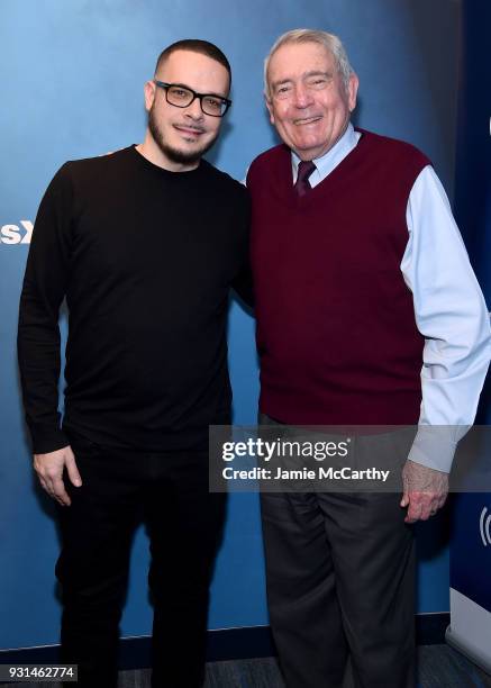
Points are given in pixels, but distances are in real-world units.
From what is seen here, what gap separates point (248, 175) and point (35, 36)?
74 centimetres

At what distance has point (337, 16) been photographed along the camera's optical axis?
2.44m

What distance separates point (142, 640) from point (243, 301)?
3.81 ft

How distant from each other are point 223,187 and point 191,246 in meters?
0.22

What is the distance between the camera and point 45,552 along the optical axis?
2.51m

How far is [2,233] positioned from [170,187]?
0.62 m

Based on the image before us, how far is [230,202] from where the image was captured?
6.90 feet

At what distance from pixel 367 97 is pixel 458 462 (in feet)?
3.91

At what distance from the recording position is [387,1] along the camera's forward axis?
2.47m

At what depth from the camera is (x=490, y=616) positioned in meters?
2.46

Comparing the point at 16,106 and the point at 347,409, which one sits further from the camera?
the point at 16,106

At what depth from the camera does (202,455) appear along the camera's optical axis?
2.06 metres

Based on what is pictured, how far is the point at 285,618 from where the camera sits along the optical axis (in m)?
2.14

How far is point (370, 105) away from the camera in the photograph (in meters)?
2.51

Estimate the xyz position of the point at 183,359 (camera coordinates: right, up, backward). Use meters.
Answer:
(-0.16, -0.04, -1.99)

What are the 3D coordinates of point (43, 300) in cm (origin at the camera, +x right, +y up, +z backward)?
(-51, 11, -199)

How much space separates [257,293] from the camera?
2061 mm

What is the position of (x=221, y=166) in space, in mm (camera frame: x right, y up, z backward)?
(-73, 549, -2457)

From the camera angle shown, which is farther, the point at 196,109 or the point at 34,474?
the point at 34,474

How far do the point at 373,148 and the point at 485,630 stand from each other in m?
1.55

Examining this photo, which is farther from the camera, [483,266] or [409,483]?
[483,266]
